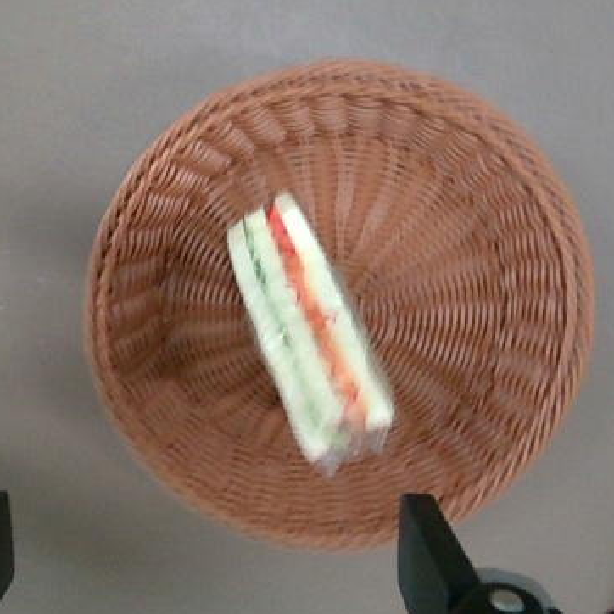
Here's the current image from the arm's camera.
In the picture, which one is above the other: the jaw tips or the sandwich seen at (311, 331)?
the sandwich seen at (311, 331)
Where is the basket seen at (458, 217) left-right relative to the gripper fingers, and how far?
right: 136 mm
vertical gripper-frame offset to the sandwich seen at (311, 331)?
up: 3 mm
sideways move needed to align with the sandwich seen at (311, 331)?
right: 40 mm
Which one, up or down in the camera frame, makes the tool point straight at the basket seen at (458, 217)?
up
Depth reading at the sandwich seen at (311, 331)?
338 mm
